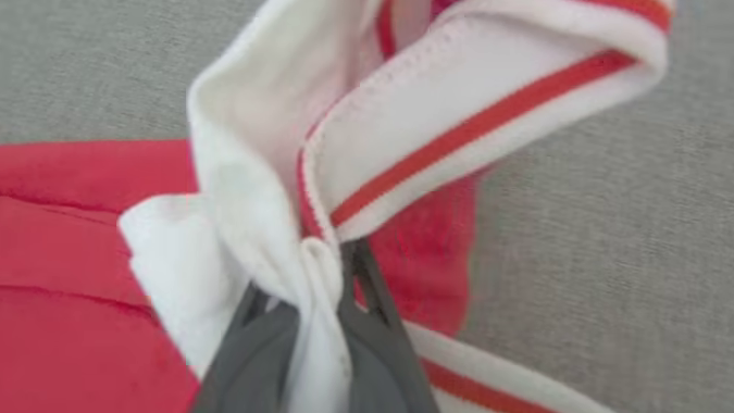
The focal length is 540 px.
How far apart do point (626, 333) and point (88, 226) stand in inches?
7.45

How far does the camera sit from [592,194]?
20.5 cm

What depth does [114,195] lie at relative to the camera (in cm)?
19.0

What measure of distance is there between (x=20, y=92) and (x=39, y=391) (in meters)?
0.146

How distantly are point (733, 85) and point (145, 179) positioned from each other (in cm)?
22.9

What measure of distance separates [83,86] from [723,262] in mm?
271

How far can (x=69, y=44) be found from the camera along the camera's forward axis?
24.8 cm

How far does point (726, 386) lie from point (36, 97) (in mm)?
301

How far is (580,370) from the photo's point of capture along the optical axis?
189 millimetres

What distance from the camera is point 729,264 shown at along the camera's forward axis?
19.7 cm

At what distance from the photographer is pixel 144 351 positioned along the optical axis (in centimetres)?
17.5

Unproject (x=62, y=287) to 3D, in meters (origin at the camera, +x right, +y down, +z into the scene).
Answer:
(-0.105, 0.028, 0.179)

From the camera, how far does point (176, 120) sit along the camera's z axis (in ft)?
0.739

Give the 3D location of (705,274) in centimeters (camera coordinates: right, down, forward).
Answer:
(11.7, 2.3, 19.6)

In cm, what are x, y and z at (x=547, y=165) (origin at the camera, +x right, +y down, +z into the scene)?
(6.8, -1.6, 20.9)

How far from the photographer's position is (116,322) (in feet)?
0.584

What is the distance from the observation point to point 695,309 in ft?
0.633
